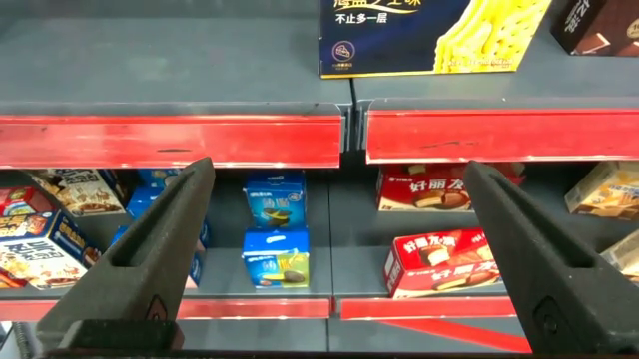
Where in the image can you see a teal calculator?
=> Not visible.
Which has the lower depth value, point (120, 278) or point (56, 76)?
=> Point (120, 278).
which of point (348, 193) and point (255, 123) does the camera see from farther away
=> Point (348, 193).
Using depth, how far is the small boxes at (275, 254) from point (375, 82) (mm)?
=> Approximately 322 mm.
